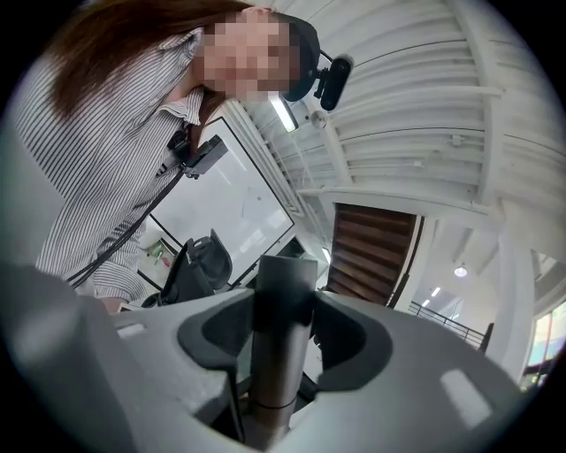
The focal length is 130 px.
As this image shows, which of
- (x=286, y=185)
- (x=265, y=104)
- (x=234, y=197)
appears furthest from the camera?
(x=286, y=185)

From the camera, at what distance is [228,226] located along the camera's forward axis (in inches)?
41.75

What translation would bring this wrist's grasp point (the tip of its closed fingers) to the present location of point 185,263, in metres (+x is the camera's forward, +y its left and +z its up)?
(0.463, 0.493, -0.134)

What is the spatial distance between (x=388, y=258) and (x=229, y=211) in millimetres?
2068

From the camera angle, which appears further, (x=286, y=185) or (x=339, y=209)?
(x=286, y=185)

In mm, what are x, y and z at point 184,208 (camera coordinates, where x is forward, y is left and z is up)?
(858, 748, 132)

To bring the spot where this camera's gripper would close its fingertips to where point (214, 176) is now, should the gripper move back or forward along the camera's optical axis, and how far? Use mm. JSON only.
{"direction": "forward", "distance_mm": 820}

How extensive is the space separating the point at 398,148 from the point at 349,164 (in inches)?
27.15

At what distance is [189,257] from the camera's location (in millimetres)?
518

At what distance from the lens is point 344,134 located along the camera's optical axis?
4.541 ft

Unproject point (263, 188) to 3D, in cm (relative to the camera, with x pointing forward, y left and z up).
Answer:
(115.4, 19.1, 33.8)

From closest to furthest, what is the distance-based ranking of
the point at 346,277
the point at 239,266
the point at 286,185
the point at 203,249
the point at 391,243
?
the point at 203,249 → the point at 239,266 → the point at 391,243 → the point at 346,277 → the point at 286,185

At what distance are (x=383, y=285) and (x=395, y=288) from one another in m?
0.201

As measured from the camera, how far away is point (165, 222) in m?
0.800

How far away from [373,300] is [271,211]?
2.133 meters

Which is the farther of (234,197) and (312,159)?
(312,159)

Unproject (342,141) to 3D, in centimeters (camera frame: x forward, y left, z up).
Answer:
(147.1, -74.6, 109.2)

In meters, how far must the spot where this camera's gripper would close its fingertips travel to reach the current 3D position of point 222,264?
0.518

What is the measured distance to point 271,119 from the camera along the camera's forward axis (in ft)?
6.500

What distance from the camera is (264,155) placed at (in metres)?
2.371

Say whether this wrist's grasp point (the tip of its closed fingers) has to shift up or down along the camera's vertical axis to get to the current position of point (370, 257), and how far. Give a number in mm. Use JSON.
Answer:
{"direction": "down", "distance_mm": 447}

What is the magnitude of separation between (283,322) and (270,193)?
118.5cm

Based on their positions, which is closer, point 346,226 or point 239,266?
point 239,266

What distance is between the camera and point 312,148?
187.2cm

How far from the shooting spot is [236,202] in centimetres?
105.5

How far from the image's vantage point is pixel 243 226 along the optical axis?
1.128 meters

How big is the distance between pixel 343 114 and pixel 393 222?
147.2 centimetres
